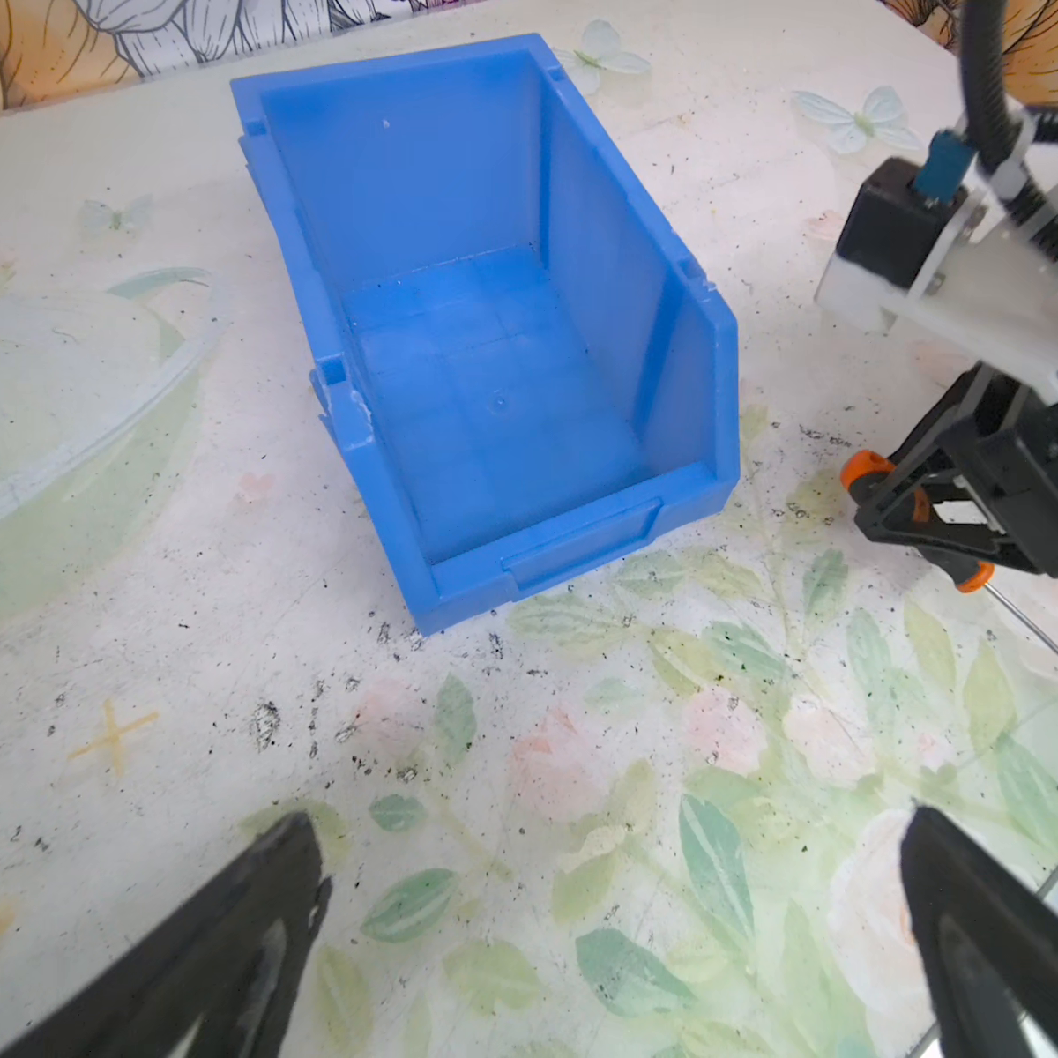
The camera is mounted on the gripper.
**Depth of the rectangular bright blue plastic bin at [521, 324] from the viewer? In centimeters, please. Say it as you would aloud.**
thirty-seven centimetres

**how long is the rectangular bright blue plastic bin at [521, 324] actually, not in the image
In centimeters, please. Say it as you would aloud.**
twenty-five centimetres

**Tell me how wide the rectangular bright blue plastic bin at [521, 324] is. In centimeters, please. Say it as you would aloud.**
fifteen centimetres

